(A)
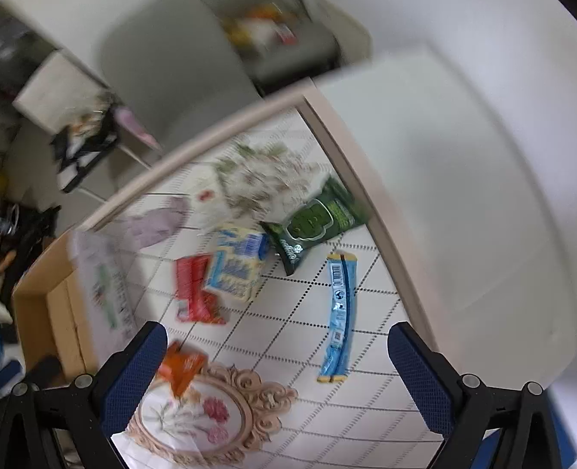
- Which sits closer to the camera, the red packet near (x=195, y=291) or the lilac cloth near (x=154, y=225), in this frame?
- The red packet
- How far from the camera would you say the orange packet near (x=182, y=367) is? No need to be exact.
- Approx. 13 in
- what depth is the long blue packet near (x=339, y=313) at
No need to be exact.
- Approx. 12 in
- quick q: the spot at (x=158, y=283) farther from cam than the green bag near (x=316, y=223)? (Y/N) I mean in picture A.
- Y
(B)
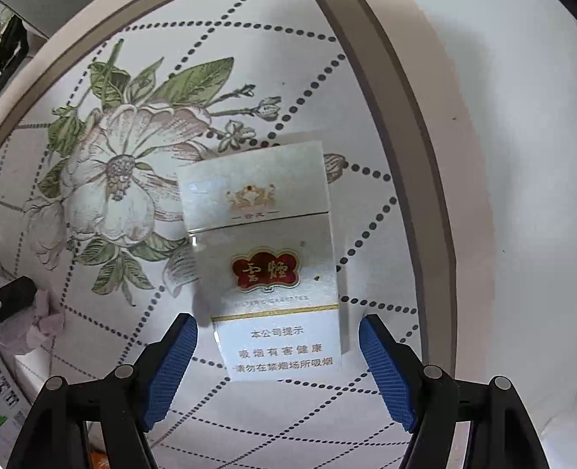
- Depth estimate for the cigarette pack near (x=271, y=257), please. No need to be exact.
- Approx. 6 in
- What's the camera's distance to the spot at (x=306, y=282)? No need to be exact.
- Approx. 6 in
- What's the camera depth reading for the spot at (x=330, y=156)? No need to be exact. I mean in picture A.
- Approx. 15 in
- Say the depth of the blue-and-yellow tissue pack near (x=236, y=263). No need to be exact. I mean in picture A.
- Approx. 13 in
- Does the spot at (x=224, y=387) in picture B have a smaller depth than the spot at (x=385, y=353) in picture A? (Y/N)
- Y
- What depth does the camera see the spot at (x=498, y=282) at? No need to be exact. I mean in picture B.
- Approx. 6 in
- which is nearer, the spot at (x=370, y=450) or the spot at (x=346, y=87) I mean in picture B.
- The spot at (x=346, y=87)
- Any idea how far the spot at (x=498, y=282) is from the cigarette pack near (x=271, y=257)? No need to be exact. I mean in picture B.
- Approx. 7 in
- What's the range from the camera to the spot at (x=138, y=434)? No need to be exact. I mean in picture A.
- Approx. 13 in
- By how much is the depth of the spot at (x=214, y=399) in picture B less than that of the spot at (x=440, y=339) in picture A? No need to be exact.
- 5 in
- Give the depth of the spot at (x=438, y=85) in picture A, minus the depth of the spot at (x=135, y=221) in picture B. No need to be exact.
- 9 in
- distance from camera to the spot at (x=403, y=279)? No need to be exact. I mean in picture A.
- Approx. 13 in
